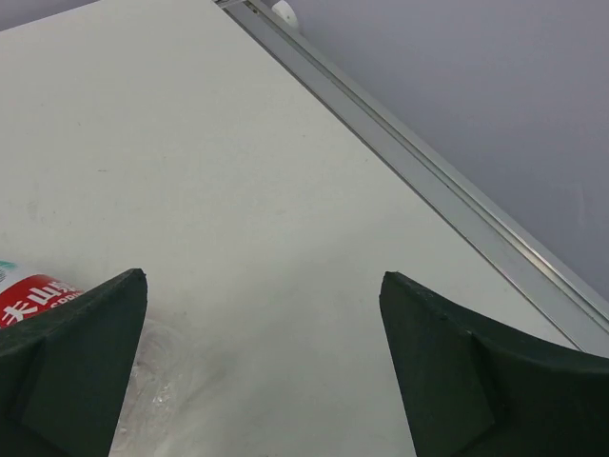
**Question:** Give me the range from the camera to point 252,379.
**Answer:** Roughly 220 mm

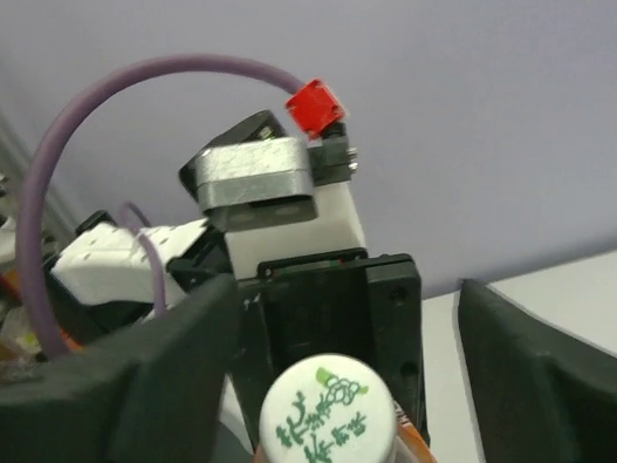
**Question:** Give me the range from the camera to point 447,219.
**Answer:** Roughly 765 mm

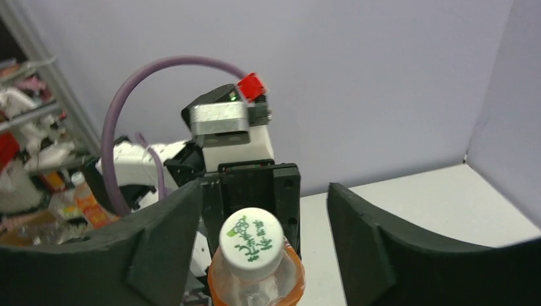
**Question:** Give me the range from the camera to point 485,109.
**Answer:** Roughly 783 mm

